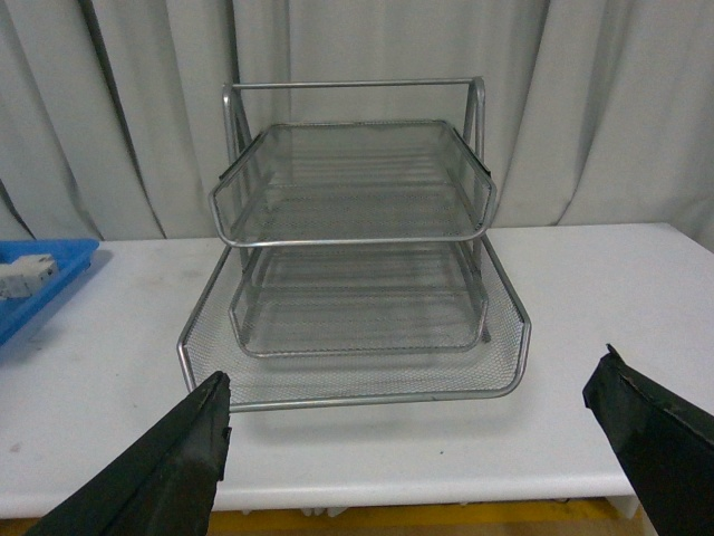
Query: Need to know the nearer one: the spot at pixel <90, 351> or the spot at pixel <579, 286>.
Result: That would be the spot at pixel <90, 351>.
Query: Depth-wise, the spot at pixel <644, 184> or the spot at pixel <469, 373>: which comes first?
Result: It looks like the spot at pixel <469, 373> is nearer.
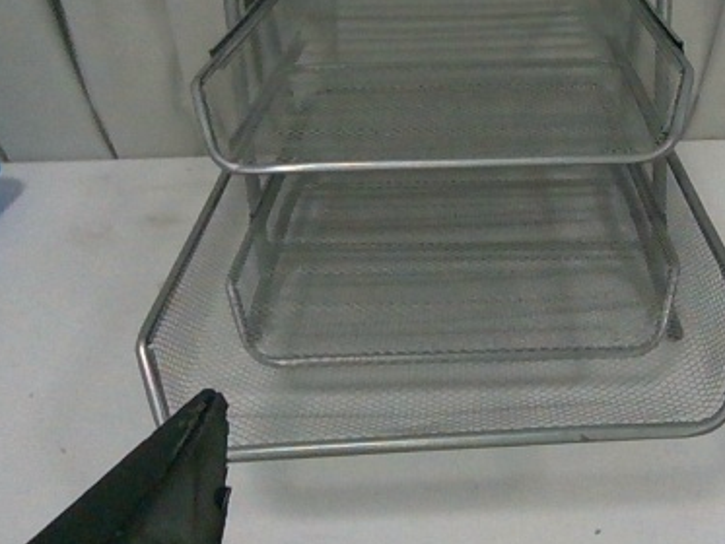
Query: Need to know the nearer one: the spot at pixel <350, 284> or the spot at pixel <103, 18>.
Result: That would be the spot at pixel <350, 284>.
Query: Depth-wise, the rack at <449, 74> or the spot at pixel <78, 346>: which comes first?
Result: It looks like the spot at pixel <78, 346> is nearer.
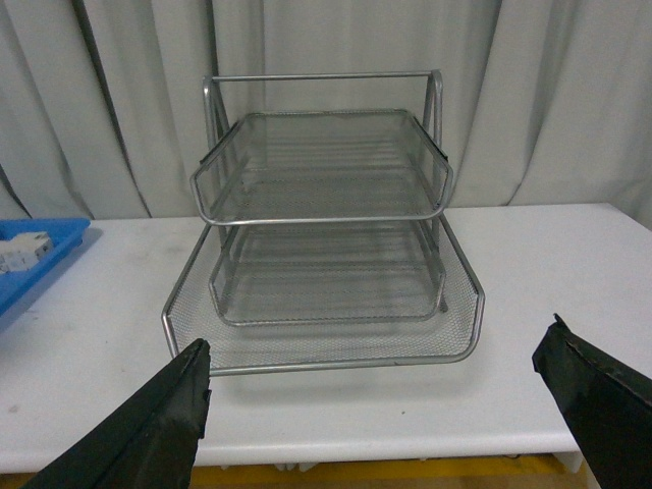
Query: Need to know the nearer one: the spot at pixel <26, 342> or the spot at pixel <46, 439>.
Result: That would be the spot at pixel <46, 439>.
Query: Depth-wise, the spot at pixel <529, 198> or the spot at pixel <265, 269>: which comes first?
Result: It looks like the spot at pixel <265, 269> is nearer.
